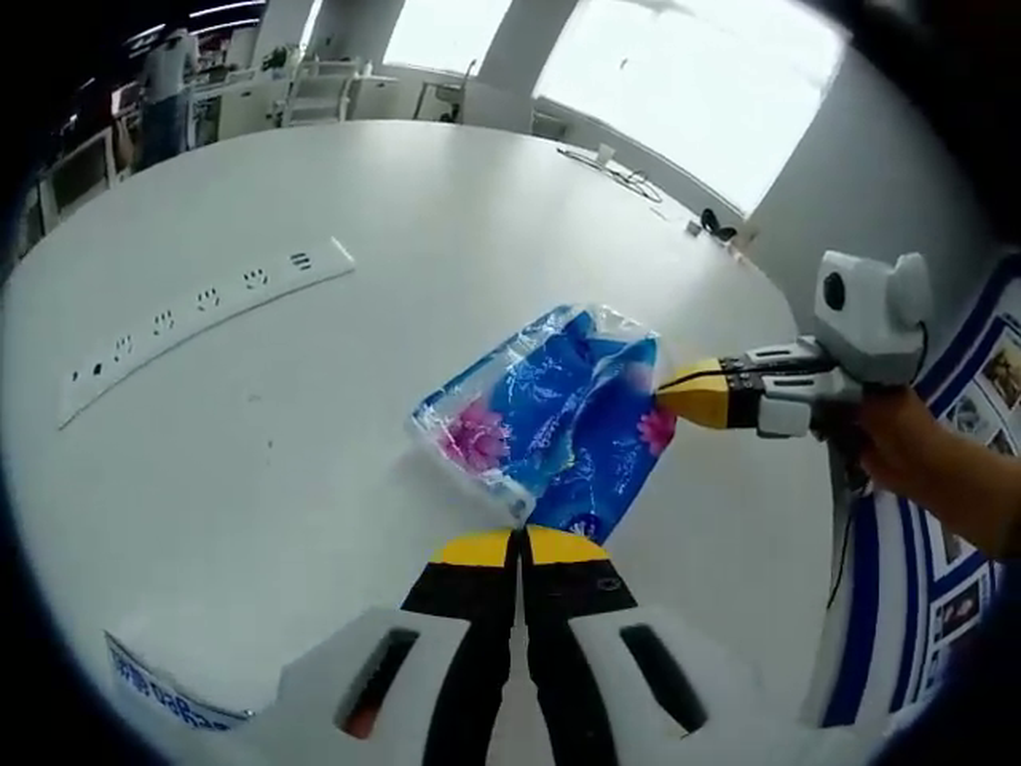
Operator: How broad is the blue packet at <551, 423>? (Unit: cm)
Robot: 10 centimeters
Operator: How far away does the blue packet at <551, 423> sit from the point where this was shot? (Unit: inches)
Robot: 6 inches
